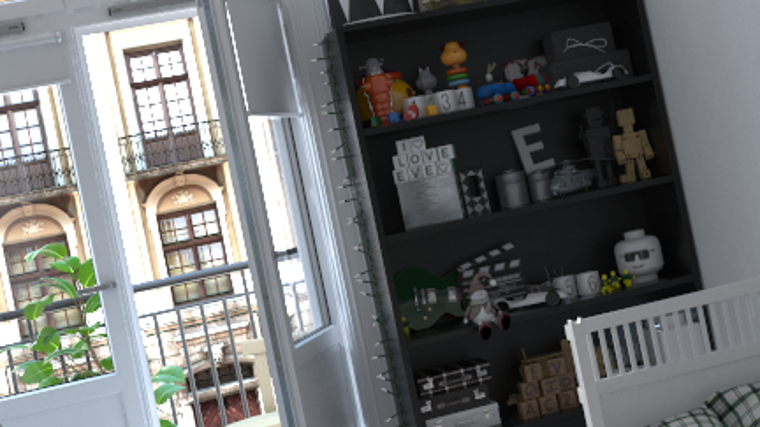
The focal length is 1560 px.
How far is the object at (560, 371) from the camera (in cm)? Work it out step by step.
Opposite edges: (517, 385), (602, 354)
Real span: about 27.5 cm
Span in the image = sqrt((602 - 517)^2 + (385 - 354)^2) = 90 px
Depth = focal length * real span / span in the image = 1560 * 27.5 / 90 = 476.7 cm
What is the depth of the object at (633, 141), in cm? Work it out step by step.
Opposite edges: (622, 108), (640, 180)
Real span: about 22.3 cm
Span in the image = sqrt((640 - 622)^2 + (180 - 108)^2) = 74 px
Depth = focal length * real span / span in the image = 1560 * 22.3 / 74 = 470.1 cm
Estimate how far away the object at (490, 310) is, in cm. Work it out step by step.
Opposite edges: (484, 273), (484, 339)
Real span: about 18.9 cm
Span in the image = 339 - 273 = 66 px
Depth = focal length * real span / span in the image = 1560 * 18.9 / 66 = 446.7 cm
